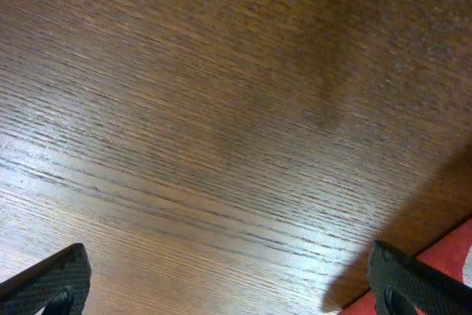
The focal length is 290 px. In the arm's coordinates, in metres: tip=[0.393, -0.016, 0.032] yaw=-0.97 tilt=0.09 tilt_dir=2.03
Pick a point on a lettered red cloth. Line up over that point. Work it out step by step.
Lettered red cloth: at (471, 255)
Going straight down, the gripper lands at: (236, 192)
Error right in the picture ≈ 0.104 m
Error up in the picture ≈ -0.020 m
Picture right, in the arm's axes = (cos(yaw), sin(yaw)) = (cos(-0.97), sin(-0.97)) = (0.565, -0.825)
Picture up, in the arm's axes = (-sin(yaw), cos(yaw)) = (0.825, 0.565)
Move = error right * picture right + error up * picture up = 0.104 * (0.565, -0.825) + (-0.020) * (0.825, 0.565) = (0.042, -0.097) m
New position = tip + move = (0.393, -0.016) + (0.042, -0.097) = (0.435, -0.113) m
Distance to move = sqrt(0.042^2 + (-0.097)^2) = 0.106 m
Lined up to begin with (within 0.02 m)? 0.106 >= 0.02, so no
